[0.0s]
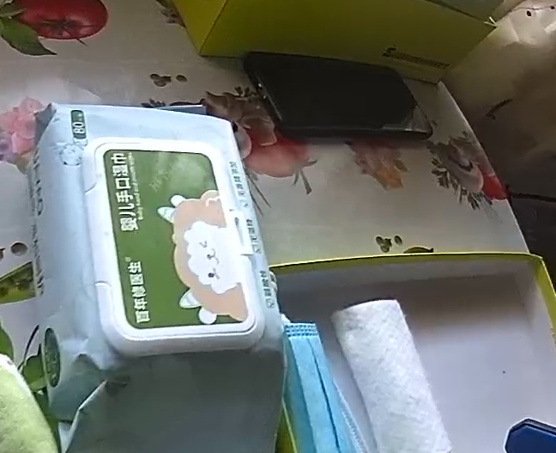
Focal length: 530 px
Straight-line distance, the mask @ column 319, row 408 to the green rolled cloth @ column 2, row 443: 14.0cm.
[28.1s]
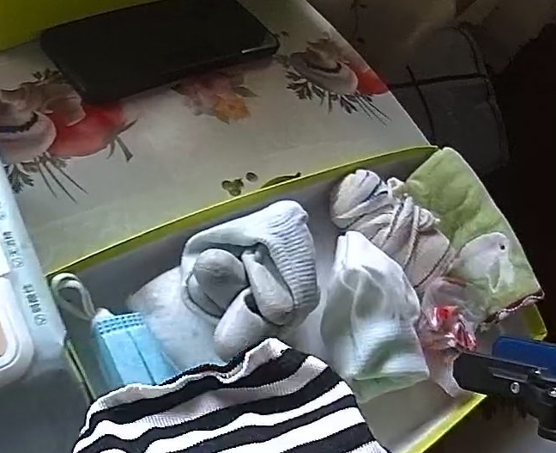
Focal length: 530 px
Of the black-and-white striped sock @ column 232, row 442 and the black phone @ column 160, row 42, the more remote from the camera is the black phone.
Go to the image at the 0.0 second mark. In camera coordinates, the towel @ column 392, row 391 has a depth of 27.2cm.
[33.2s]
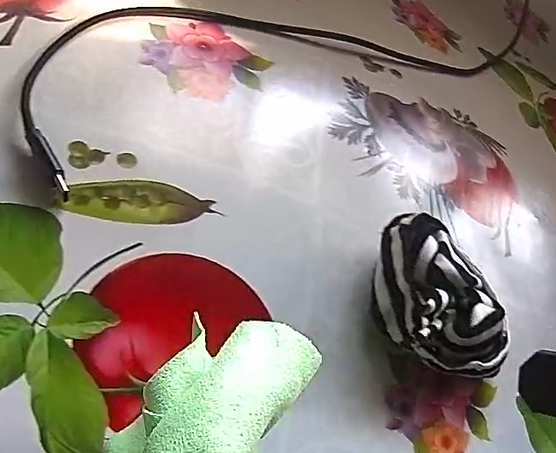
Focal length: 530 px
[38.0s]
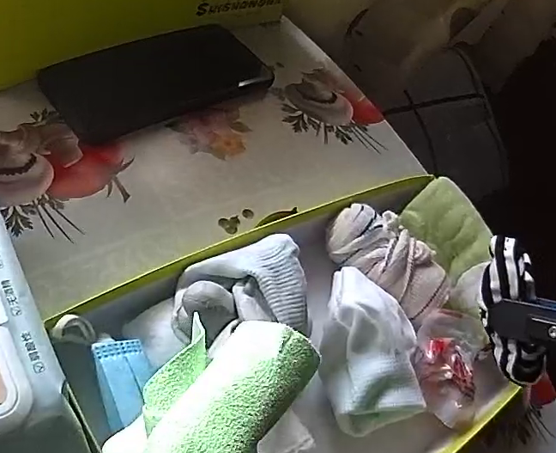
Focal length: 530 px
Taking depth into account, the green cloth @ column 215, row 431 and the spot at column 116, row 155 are 25.3cm apart.
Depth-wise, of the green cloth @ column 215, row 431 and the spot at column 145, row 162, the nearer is the green cloth @ column 215, row 431.
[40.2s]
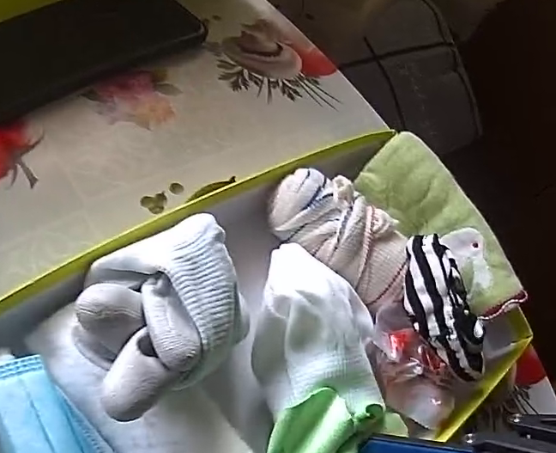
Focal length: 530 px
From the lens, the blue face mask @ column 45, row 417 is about 16.4cm away.
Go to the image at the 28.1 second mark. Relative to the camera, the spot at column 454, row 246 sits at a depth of 33.2cm.
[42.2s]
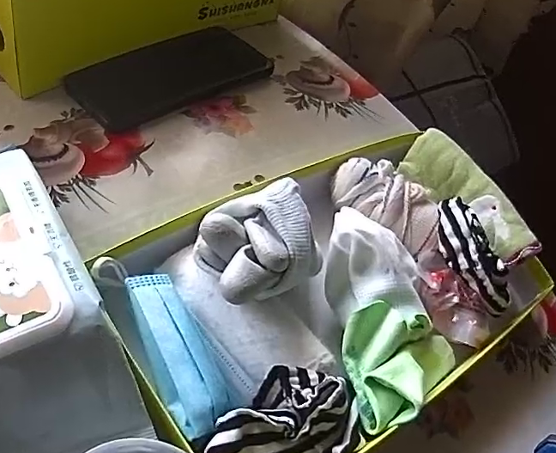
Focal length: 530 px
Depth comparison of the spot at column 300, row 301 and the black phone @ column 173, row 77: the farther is the black phone @ column 173, row 77.
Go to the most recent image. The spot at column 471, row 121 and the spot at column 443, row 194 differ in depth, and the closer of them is the spot at column 443, row 194.
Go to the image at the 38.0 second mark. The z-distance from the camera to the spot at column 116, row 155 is 31.7cm.
